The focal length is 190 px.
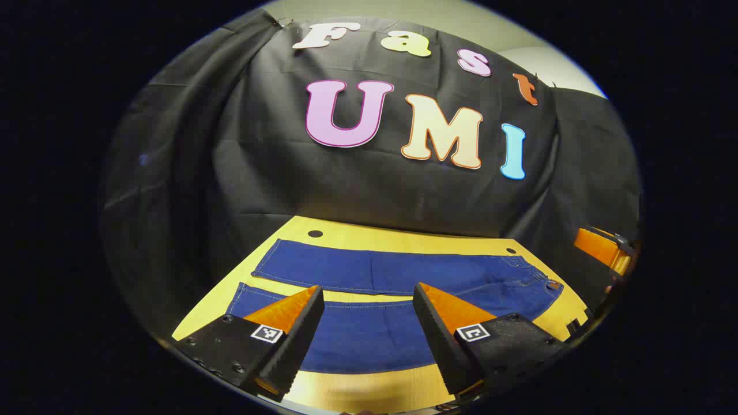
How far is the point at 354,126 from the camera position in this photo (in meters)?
0.580

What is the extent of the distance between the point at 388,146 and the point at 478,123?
40.4 cm

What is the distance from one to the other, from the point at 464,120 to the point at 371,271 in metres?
0.696

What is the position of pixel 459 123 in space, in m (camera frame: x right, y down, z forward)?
(0.347, -0.383, 0.570)

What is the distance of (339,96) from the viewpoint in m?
0.543

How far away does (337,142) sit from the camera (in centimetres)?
59.5

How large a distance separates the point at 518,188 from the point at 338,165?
787 millimetres

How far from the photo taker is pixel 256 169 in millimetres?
634

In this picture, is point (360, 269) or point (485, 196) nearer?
point (360, 269)

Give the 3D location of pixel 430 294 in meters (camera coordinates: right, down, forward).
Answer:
(0.048, 0.074, 0.125)

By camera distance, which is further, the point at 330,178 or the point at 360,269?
the point at 330,178

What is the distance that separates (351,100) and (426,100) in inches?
10.82

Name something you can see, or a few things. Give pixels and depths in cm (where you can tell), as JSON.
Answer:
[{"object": "cuffs", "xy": [262, 262]}, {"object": "yellow table", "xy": [402, 237], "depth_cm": 69.6}, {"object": "waist", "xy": [544, 291]}]

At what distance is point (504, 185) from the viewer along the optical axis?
0.638 metres

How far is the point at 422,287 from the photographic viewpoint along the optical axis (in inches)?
5.44

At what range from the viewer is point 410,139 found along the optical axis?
0.594 metres

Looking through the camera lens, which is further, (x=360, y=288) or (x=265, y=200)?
(x=265, y=200)

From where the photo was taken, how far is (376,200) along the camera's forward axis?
26.92 inches
